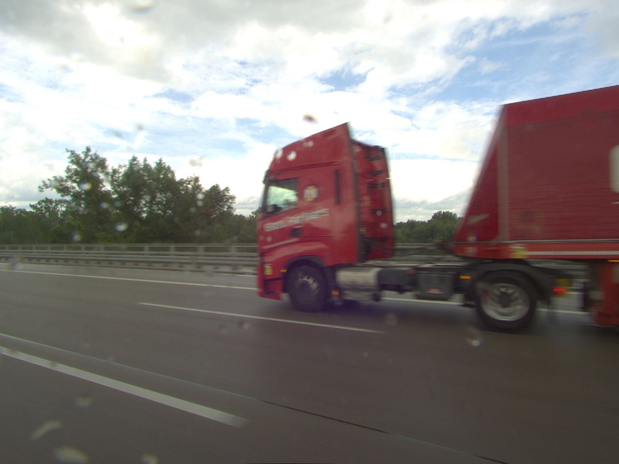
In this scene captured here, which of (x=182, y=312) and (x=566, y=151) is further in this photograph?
(x=182, y=312)

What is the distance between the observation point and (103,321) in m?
6.94

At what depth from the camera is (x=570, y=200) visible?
6109mm

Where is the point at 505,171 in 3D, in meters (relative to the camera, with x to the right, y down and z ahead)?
(3.34, -0.98, 6.72)

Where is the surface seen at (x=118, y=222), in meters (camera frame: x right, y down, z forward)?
(-25.54, -1.15, 49.50)

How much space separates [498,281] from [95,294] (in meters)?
10.1

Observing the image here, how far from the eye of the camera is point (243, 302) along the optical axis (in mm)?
9487

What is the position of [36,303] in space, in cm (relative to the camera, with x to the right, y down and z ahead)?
(-670, 168, 892)

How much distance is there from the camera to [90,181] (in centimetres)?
4118

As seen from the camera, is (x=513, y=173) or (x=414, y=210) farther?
(x=414, y=210)

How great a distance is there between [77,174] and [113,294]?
38479 mm

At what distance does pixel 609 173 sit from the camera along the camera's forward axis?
5.90 m

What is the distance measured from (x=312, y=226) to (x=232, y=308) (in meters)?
2.61

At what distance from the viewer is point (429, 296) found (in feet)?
28.6

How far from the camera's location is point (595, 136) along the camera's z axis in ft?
19.6

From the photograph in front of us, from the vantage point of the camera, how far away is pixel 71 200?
4729 centimetres

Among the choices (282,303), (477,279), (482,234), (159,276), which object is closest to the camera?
(477,279)

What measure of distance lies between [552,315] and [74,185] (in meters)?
48.2

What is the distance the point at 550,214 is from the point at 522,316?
1.62 m

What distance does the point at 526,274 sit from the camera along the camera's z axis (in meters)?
6.60

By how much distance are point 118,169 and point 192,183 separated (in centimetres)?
967

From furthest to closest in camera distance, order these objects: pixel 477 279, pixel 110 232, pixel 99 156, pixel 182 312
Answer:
pixel 110 232 > pixel 99 156 > pixel 182 312 > pixel 477 279

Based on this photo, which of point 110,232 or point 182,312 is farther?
point 110,232
